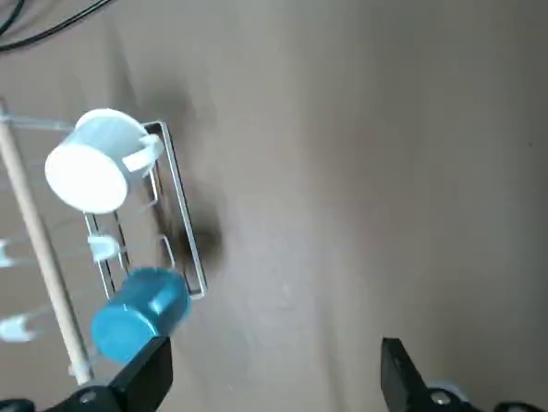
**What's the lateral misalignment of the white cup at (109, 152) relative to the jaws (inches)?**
Should be 5.9 in left.

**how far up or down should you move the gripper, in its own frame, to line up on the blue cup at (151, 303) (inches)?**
Shift 1.5 in down.

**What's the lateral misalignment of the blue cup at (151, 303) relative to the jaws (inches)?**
Should be 5.0 in left.

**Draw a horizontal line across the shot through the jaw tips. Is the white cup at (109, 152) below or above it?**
The white cup at (109, 152) appears above the jaw tips in the shot.

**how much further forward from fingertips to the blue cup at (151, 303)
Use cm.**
16.1 cm along the approach axis.

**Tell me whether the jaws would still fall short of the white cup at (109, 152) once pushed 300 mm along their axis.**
No

